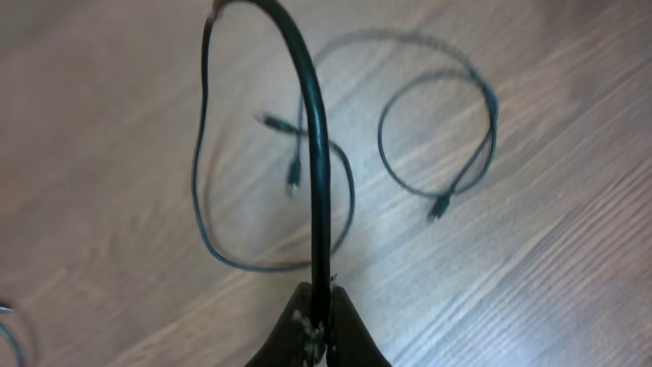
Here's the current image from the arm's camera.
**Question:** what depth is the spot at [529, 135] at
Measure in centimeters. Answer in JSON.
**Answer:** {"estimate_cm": 38.3}

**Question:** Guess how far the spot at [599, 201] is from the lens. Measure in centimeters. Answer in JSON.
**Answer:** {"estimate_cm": 38.0}

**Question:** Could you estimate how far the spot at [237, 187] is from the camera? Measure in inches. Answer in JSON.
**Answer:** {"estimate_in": 15.1}

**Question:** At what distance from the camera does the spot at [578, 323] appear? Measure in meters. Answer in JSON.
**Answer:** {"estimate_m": 0.376}

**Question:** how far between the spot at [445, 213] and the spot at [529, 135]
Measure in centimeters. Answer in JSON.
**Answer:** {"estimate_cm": 13.5}

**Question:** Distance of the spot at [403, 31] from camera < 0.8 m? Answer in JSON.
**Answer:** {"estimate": true}

